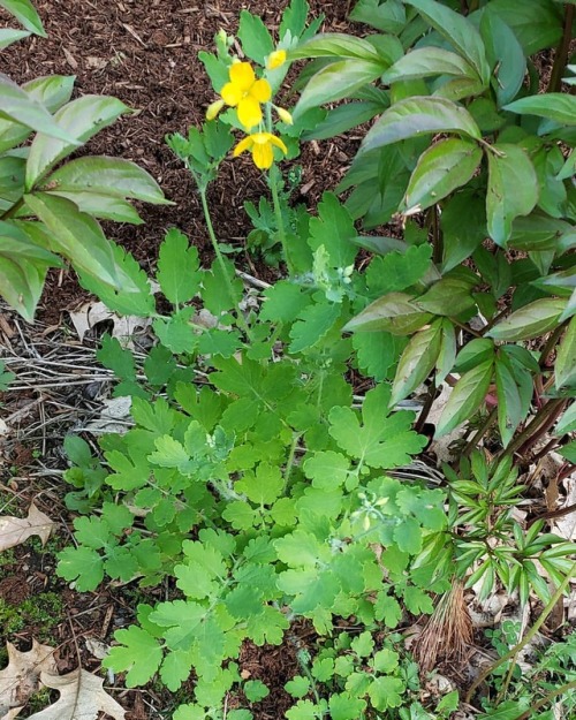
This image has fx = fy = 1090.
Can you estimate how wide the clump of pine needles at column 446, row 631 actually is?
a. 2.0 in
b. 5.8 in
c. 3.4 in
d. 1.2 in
a
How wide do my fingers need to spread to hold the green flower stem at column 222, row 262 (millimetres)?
4 mm
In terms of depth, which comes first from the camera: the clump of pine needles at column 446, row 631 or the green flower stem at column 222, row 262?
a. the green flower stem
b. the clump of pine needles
a
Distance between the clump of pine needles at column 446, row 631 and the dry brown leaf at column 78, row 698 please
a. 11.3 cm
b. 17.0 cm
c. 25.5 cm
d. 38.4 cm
d
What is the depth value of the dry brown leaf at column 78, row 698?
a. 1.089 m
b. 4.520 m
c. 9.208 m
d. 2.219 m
a
